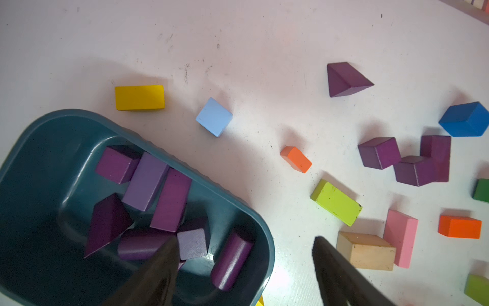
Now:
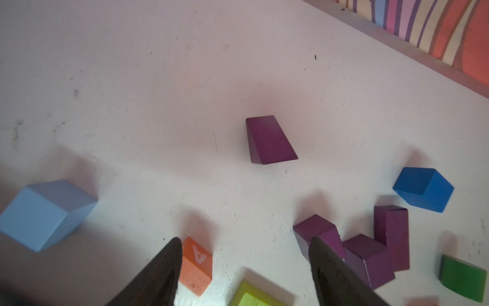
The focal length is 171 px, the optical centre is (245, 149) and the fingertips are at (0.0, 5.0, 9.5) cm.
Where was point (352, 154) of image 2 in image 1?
[406, 94]
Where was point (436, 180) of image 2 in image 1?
[479, 111]
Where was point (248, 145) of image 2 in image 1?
[328, 83]
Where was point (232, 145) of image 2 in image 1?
[316, 84]
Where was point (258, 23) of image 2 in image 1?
out of view
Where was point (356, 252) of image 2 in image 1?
[407, 162]
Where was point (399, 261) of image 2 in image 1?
[441, 175]
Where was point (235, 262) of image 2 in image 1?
[317, 166]
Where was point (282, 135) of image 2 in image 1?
[358, 73]
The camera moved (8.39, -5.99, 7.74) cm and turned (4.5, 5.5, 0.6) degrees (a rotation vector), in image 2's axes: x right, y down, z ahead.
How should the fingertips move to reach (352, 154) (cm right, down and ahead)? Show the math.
Same point in image 1: (406, 94)
Lens distortion: small, but non-square pixels can throw off triangulation
Estimated depth ≈ 18.9 cm
Right of the camera = (x - centre x) * depth / focal length = (352 - 245) * 18.9 / 171 = 11.8 cm
Down from the camera = (y - centre y) * depth / focal length = (154 - 149) * 18.9 / 171 = 0.6 cm
From the fingertips = (right, down, depth) - fingertips = (11.8, 0.6, 18.9) - (0.0, 5.0, 9.5) = (11.8, -4.4, 9.4) cm
Between the fingers? no
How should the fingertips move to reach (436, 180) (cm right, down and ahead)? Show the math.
Same point in image 1: (479, 111)
Lens distortion: small, but non-square pixels can throw off triangulation
Estimated depth ≈ 17.2 cm
Right of the camera ≈ 19.3 cm
Down from the camera ≈ 2.9 cm
From the fingertips = (right, down, depth) - fingertips = (19.3, 2.9, 17.2) - (0.0, 5.0, 9.5) = (19.3, -2.1, 7.7) cm
Between the fingers? no
